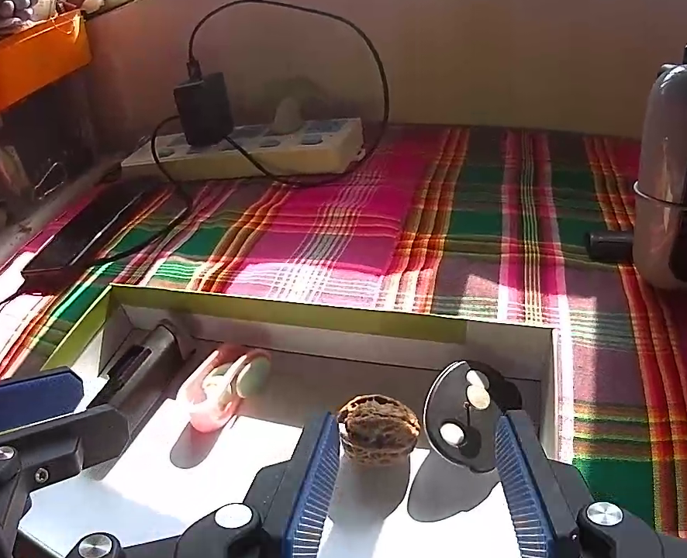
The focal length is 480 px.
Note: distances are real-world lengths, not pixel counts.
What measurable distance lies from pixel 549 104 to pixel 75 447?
0.474m

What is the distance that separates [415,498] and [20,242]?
0.504 m

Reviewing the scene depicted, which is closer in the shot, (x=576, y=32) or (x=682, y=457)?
(x=682, y=457)

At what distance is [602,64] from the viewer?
37.8 centimetres

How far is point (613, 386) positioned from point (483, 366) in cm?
6.9

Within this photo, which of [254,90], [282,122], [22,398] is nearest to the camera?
[22,398]

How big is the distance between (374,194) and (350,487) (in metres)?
0.244

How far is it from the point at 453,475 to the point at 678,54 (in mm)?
435

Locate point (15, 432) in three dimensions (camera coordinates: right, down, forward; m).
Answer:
(-0.100, 0.043, 0.113)

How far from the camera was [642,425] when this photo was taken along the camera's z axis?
6.81 inches

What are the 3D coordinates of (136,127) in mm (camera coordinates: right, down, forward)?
(-292, -210, 597)

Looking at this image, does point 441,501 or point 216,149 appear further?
point 216,149

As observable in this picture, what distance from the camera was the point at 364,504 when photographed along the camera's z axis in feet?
0.561

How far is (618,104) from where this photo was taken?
1.294 ft

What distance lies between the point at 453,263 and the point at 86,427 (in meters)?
0.220

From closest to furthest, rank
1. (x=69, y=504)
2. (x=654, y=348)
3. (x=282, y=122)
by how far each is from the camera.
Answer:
(x=69, y=504) < (x=654, y=348) < (x=282, y=122)

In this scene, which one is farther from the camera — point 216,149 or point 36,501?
point 216,149

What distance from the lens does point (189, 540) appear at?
0.227ft

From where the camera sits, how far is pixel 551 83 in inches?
16.13

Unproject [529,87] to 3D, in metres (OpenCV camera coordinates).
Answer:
(0.178, -0.193, 0.421)

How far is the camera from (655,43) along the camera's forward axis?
1.120 feet

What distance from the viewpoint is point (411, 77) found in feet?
1.500

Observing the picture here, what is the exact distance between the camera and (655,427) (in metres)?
0.170
